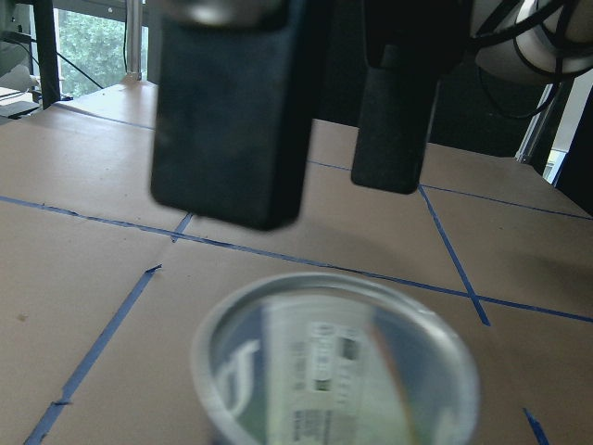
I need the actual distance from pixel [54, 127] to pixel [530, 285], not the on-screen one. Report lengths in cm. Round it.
87
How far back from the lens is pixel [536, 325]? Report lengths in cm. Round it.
54
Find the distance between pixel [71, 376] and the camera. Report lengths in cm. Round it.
34
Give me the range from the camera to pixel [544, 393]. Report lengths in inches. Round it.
17
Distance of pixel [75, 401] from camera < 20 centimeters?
no
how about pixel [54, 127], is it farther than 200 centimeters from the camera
no
